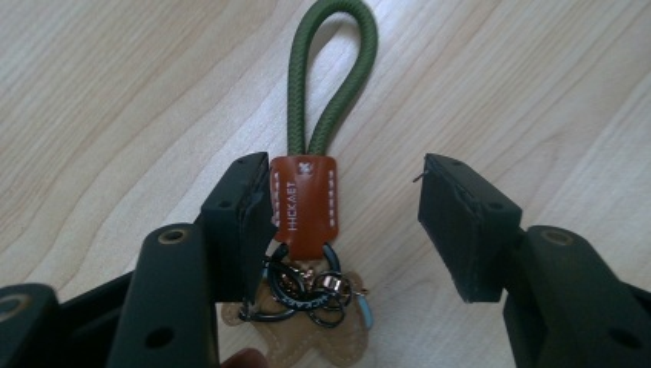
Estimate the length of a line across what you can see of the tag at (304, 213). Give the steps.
Real size ≈ 4.0 cm
Opposite edges: (302, 155), (306, 259)
Size in the image = sqrt((306 - 302)^2 + (259 - 155)^2) = 104 px
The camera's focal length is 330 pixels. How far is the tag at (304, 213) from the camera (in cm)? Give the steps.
Depth = focal length * real size / size in the image = 330 * 4.0 / 104 = 12.7 cm
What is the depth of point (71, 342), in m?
0.063
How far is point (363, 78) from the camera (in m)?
0.135
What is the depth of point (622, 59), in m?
0.139
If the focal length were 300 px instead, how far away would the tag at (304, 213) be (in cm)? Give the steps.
Depth = focal length * real size / size in the image = 300 * 4.0 / 104 = 11.5 cm
